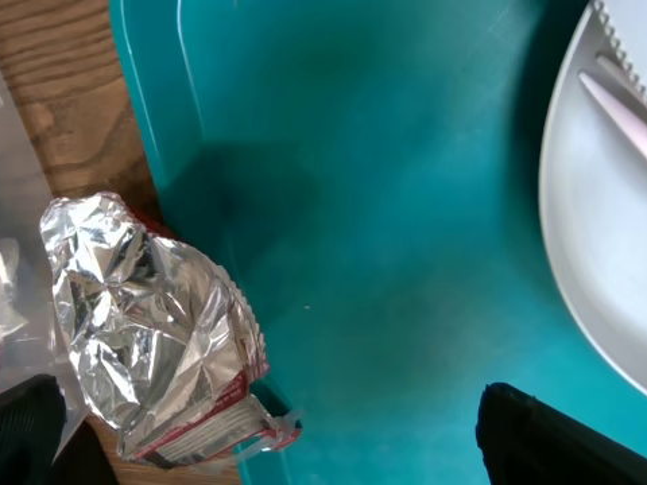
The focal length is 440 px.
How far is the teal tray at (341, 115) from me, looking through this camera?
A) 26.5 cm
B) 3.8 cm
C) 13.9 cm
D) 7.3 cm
C
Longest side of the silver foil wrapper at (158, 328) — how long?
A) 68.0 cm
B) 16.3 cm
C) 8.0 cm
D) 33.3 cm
C
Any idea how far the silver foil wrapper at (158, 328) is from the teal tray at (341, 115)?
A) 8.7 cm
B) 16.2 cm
A
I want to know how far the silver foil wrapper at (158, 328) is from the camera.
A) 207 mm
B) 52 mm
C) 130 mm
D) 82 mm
C
